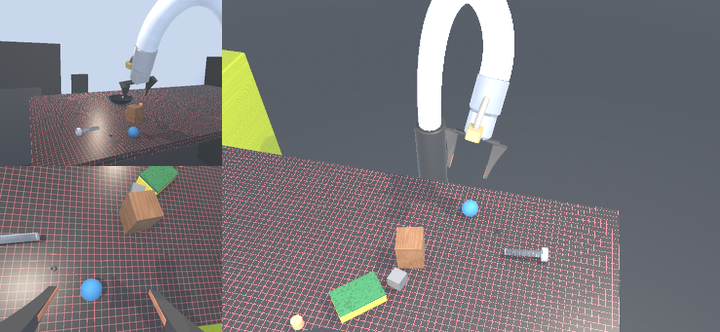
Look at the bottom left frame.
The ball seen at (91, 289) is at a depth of 20.5 cm.
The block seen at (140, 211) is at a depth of 22.1 cm.
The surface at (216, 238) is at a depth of 33.4 cm.
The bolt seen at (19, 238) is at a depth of 22.0 cm.
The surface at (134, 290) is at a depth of 25.8 cm.
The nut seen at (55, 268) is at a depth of 23.4 cm.
